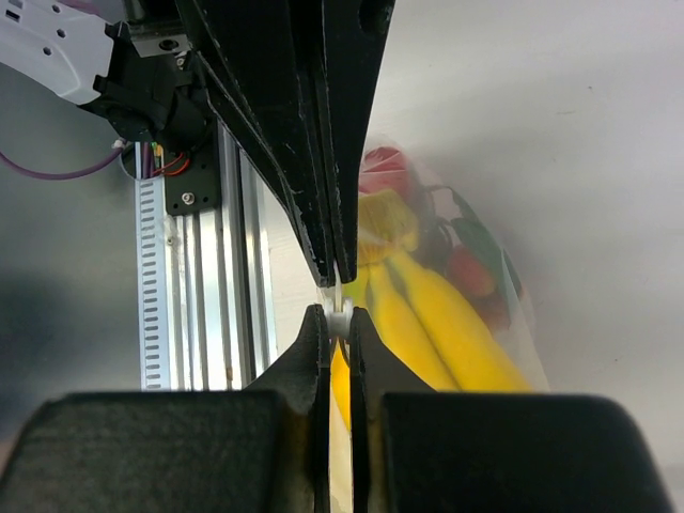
Estimate how far from the lens pixel x=20, y=328 is. Round it. Answer in a sentence.
In camera coordinates, pixel x=20, y=328 has a depth of 54 centimetres.

Quick check: how far is pixel x=585, y=354 from pixel x=623, y=361? Round it. Answer in a sentence.
The actual distance between pixel x=585, y=354 and pixel x=623, y=361 is close to 3 centimetres.

Please report the distance between the lens and pixel x=585, y=354. Round it. Answer in a sentence.
Relative to the camera, pixel x=585, y=354 sits at a depth of 36 centimetres.

For pixel x=190, y=285 and pixel x=623, y=361, which is farther from the camera? Answer in a sentence.
Of the pair pixel x=190, y=285 and pixel x=623, y=361, the one farther out is pixel x=190, y=285.

Hey, which is nearer the camera, pixel x=73, y=55 or pixel x=549, y=161? Answer in a sentence.
Between pixel x=73, y=55 and pixel x=549, y=161, the one closer to the camera is pixel x=73, y=55.

Estimate the true distance between pixel x=20, y=328 and pixel x=190, y=285. Round it. Answer in a sentence.
Pixel x=20, y=328 and pixel x=190, y=285 are 26 centimetres apart.

Looking at this photo, what's the depth of pixel x=612, y=125? Round it. Answer in a sentence.
Pixel x=612, y=125 lies at roughly 38 centimetres from the camera.

